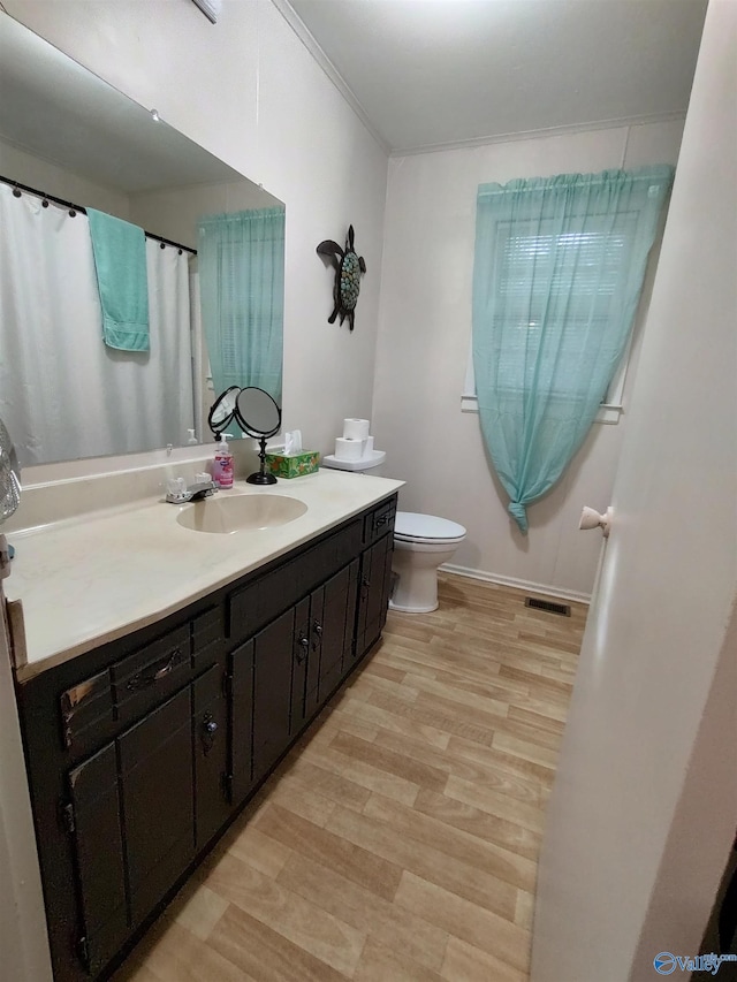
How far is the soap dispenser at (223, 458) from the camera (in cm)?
156.1
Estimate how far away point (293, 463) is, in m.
1.811
